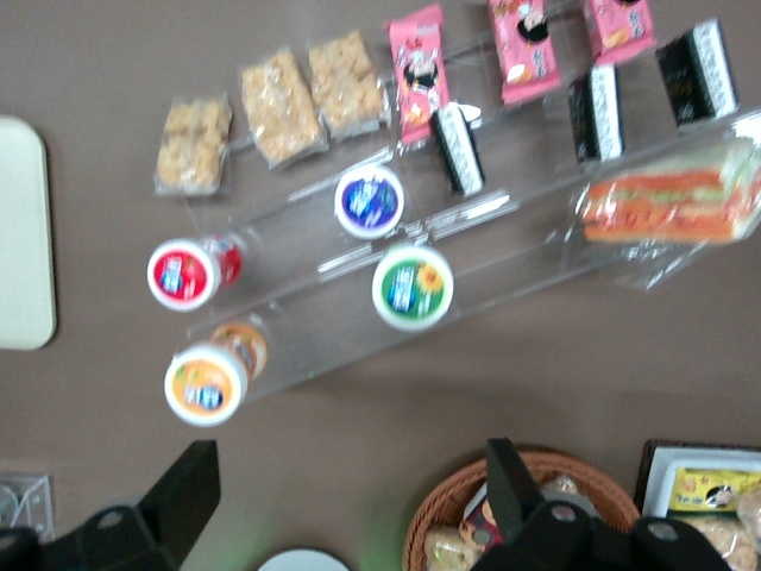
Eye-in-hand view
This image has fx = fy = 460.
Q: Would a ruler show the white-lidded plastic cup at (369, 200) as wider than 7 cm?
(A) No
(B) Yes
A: (A) No
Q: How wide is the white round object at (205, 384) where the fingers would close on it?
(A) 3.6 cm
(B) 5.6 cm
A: (B) 5.6 cm
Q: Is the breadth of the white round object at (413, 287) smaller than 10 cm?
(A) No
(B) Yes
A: (B) Yes
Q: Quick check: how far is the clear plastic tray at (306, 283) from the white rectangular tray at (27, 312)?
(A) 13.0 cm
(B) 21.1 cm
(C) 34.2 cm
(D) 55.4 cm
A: (C) 34.2 cm
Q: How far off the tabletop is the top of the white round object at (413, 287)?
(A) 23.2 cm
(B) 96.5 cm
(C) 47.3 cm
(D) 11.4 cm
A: (A) 23.2 cm
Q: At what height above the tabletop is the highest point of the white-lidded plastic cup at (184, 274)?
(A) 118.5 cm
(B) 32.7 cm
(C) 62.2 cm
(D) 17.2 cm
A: (D) 17.2 cm
